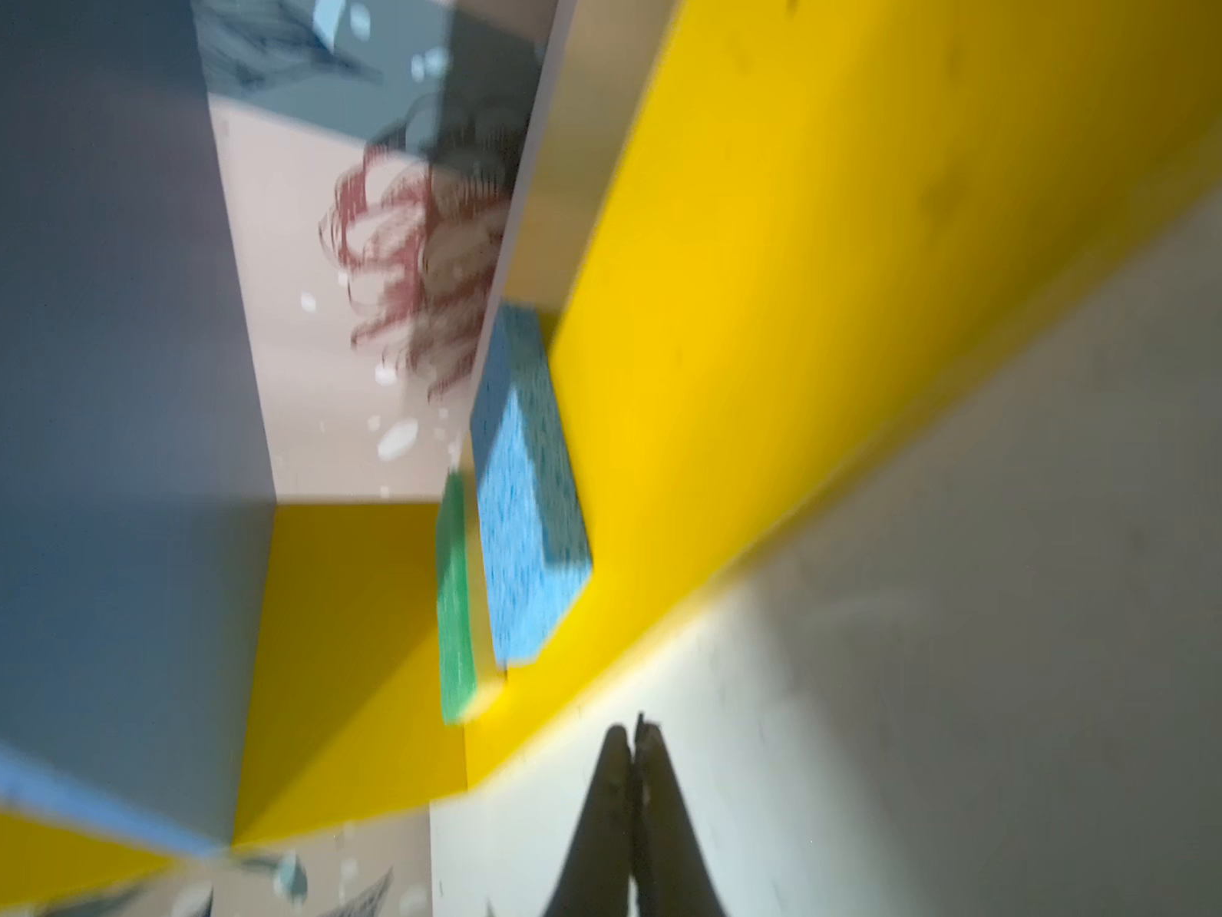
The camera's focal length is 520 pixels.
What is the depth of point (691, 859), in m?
0.064
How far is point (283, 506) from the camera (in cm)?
36.7
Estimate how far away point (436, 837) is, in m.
0.511
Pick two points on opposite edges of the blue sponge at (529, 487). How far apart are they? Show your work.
Real size ≈ 12.7 cm
Endpoints: (511, 306), (545, 643)
Apparent size = √((545 − 511)² + (643 − 306)²) = 339 px
